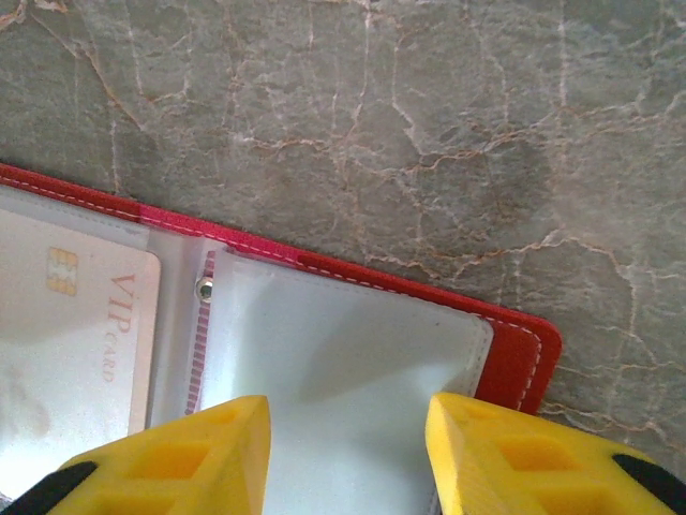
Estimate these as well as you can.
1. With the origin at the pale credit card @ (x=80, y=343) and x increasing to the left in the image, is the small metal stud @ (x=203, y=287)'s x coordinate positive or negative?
negative
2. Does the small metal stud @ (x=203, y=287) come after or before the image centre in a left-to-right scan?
before
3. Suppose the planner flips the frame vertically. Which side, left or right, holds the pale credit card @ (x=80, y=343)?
left
